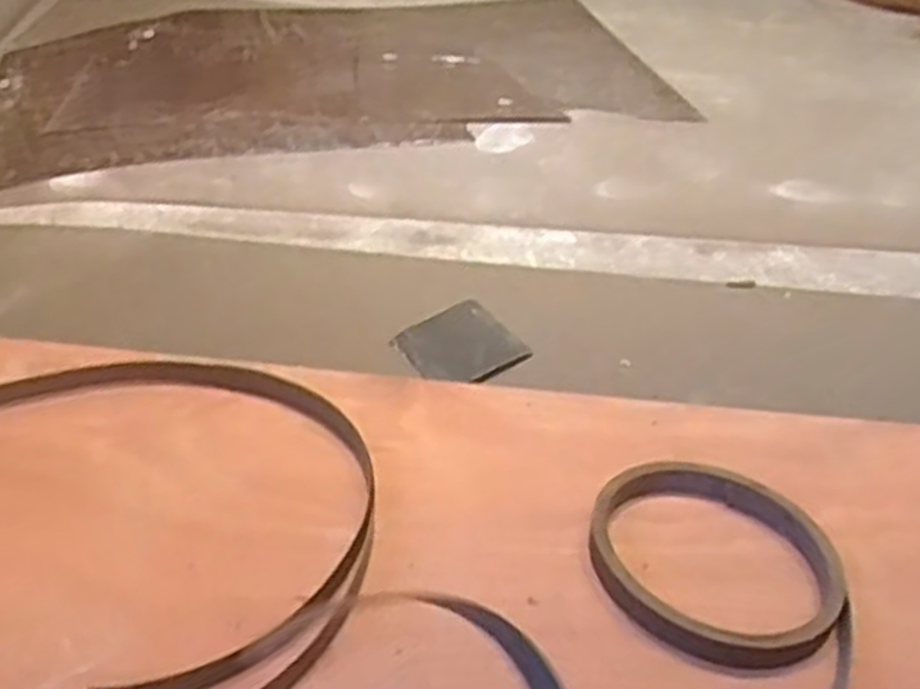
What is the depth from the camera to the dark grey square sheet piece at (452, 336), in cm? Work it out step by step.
Edge pixels: (390, 342), (532, 354)
Actual size across the line of sight ~ 13.9 cm
Size in the image = sqrt((532 - 390)**2 + (354 - 342)**2) = 143 px
Focal length ~ 940 px
Depth = focal length * actual size / size in the image = 940 * 13.9 / 143 = 91.4 cm
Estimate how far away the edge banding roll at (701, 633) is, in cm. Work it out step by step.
Edge pixels: (592, 565), (842, 565)
Actual size across the line of sight ~ 17.7 cm
Size in the image = 842 - 592 = 250 px
Depth = focal length * actual size / size in the image = 940 * 17.7 / 250 = 66.6 cm
